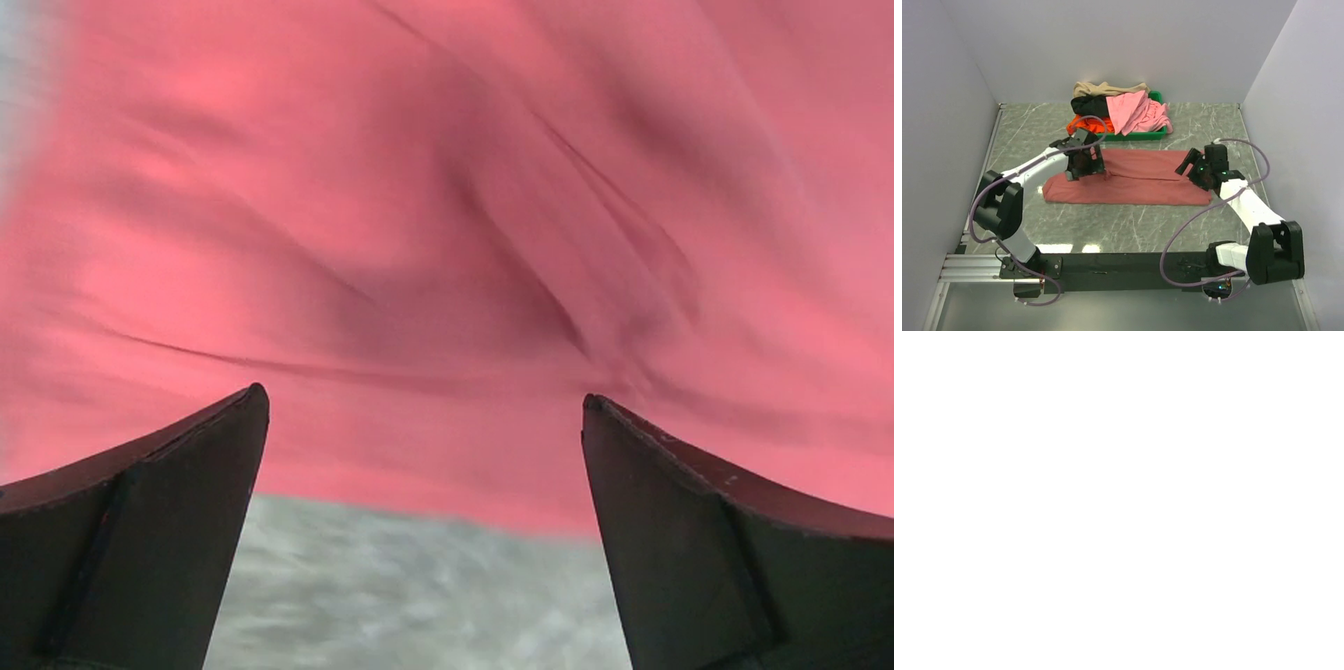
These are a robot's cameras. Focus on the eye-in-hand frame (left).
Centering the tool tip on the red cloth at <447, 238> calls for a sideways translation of 0.6 centimeters right.
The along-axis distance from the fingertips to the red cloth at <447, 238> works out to 7.6 centimeters.
